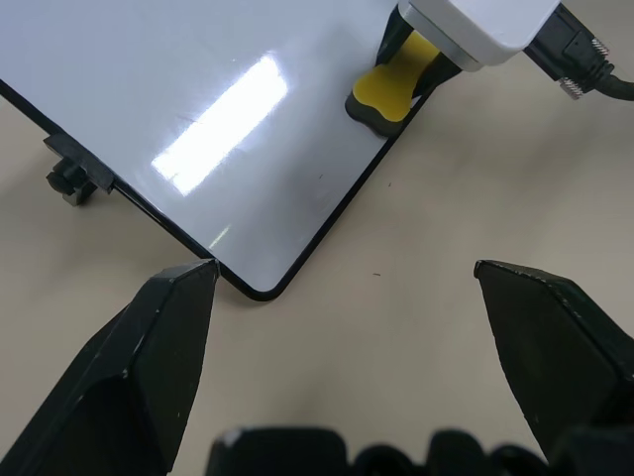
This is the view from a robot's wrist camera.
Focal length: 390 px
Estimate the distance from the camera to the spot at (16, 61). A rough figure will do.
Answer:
15 cm
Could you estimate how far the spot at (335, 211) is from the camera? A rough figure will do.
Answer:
20 cm
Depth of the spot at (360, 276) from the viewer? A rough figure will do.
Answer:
20 cm
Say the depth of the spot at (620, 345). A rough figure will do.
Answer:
6 cm
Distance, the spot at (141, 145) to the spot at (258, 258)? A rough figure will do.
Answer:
7 cm
